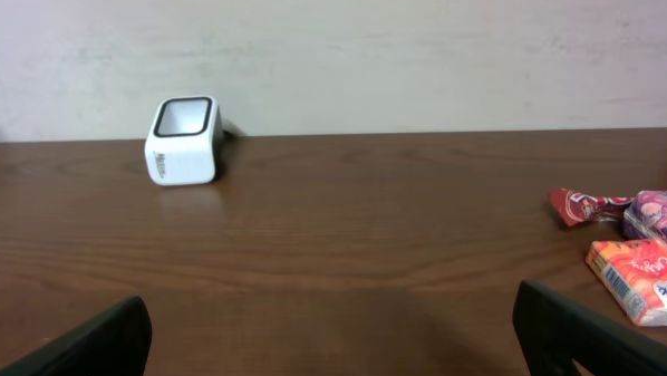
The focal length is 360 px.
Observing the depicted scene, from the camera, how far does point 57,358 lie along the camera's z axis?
0.06 m

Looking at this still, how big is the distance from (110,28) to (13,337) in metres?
0.45

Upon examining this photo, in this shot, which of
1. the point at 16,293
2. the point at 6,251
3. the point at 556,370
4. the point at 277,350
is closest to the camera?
the point at 556,370

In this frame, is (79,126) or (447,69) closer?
(447,69)

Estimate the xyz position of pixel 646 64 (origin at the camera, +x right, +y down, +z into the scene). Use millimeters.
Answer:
(468, -185, 552)

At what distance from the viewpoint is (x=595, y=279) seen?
12.74 inches

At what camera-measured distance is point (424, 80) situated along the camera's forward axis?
569mm

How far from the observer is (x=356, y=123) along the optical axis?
0.61 metres

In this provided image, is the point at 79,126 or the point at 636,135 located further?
the point at 79,126

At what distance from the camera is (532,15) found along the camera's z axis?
52.0cm

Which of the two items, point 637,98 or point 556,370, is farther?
point 637,98

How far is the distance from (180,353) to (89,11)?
0.53 metres

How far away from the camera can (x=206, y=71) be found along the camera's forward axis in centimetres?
56.7

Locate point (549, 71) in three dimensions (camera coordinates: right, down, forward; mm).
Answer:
(330, -177, 559)

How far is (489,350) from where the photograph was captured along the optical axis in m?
0.27

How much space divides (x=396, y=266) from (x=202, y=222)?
0.22 meters

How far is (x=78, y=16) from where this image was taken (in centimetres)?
52.7

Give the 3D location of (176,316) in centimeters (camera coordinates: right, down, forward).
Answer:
(-13.2, 10.8, 29.9)

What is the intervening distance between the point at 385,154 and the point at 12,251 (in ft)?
1.55

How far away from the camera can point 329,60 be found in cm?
55.5

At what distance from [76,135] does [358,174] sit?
1.691ft

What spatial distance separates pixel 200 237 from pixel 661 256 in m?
0.42

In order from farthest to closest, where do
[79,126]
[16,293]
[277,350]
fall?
[79,126], [16,293], [277,350]
